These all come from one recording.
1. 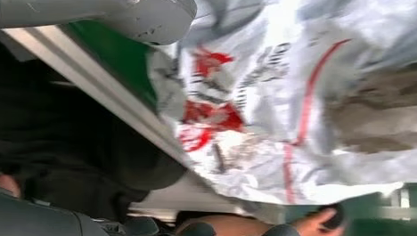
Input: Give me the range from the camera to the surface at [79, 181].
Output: 92.4 cm.
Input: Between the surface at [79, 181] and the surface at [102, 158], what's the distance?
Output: 8.7 cm.
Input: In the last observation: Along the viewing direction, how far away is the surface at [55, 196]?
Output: 92.2 cm.
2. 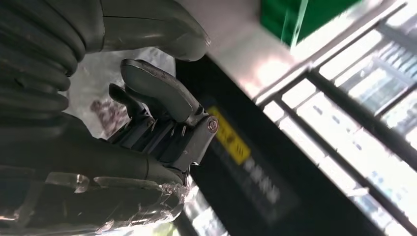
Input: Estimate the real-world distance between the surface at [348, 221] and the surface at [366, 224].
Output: 1.9 cm.
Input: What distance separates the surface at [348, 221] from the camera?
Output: 26.1 cm.
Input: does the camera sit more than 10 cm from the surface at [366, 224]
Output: Yes.
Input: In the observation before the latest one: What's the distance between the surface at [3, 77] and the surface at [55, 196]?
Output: 30.6 cm.
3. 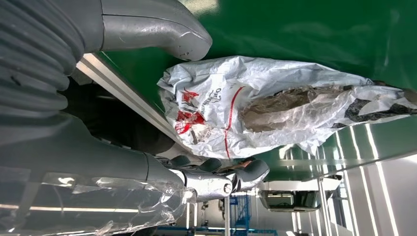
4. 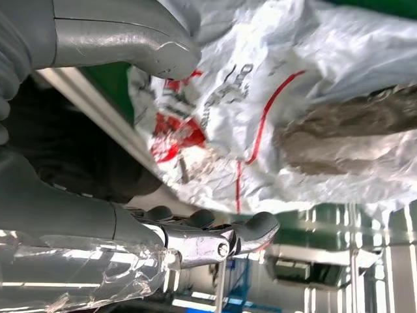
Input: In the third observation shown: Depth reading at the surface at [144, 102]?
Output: 39.5 cm.
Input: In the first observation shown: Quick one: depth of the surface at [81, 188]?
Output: 92.7 cm.
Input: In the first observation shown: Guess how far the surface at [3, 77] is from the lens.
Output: 88.3 cm.
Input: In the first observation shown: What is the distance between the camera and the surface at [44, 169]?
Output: 91.3 cm.
